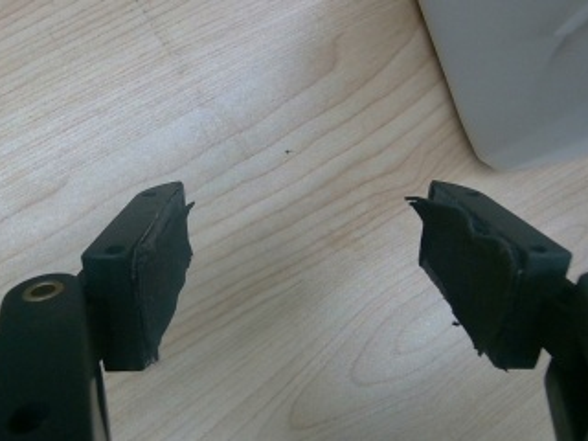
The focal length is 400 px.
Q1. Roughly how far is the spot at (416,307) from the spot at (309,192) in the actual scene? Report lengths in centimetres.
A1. 6.8 cm

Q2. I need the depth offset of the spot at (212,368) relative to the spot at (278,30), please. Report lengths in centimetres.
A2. -2.4 cm

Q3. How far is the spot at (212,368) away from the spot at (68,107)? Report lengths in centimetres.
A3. 12.6 cm

